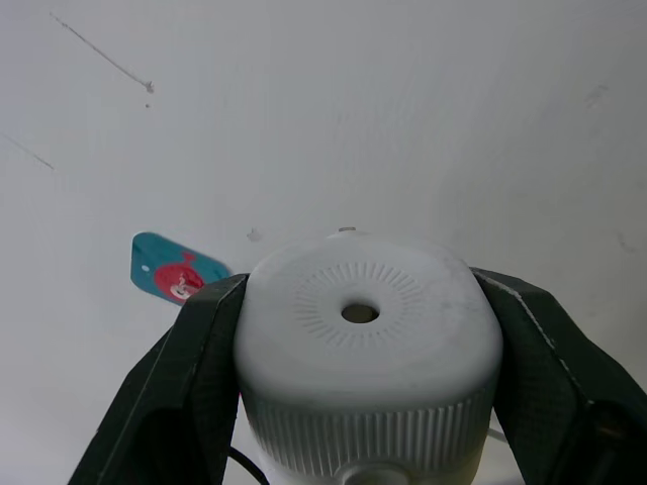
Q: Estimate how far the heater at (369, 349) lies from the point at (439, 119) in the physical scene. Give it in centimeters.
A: That's roughly 17.1 cm.
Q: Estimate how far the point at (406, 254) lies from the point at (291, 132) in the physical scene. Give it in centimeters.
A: That's roughly 15.1 cm.
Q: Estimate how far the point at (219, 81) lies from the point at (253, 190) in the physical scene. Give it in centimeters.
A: That's roughly 6.7 cm.
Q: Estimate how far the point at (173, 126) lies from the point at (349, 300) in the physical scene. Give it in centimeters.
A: That's roughly 19.6 cm.
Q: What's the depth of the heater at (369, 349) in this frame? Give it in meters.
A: Estimated at 0.073 m.
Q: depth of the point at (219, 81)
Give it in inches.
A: The camera is 8.6 in from the point at (219, 81).
